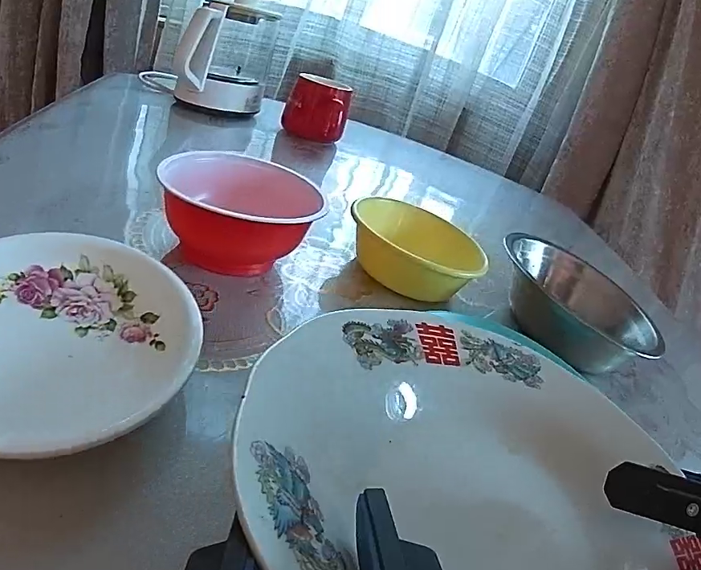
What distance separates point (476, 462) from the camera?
0.181 m

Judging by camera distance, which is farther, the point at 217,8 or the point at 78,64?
the point at 78,64

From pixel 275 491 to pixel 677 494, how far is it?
0.149 metres

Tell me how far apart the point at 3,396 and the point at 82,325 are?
6.0cm

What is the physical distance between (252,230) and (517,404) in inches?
6.85

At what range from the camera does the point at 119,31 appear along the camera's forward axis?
895mm

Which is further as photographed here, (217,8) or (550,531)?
(217,8)

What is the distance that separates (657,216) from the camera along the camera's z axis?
1.028 metres

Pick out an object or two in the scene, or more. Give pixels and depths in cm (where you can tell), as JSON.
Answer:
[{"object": "white kettle", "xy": [224, 52]}, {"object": "white rose plate", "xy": [34, 342], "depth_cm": 20.3}, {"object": "red mug", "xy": [315, 106], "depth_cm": 65.0}]

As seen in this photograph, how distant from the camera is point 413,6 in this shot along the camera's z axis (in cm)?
106.5

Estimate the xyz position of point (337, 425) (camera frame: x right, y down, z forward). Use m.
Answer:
(-0.004, 0.046, 0.157)

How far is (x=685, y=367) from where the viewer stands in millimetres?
530

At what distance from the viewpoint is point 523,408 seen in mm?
208

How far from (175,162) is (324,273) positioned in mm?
135

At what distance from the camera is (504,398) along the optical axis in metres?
0.208

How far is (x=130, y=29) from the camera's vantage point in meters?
0.909

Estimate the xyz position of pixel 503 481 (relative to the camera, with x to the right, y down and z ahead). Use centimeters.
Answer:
(6.2, 7.5, 17.7)

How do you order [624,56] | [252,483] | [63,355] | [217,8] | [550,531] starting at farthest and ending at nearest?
[624,56], [217,8], [63,355], [550,531], [252,483]
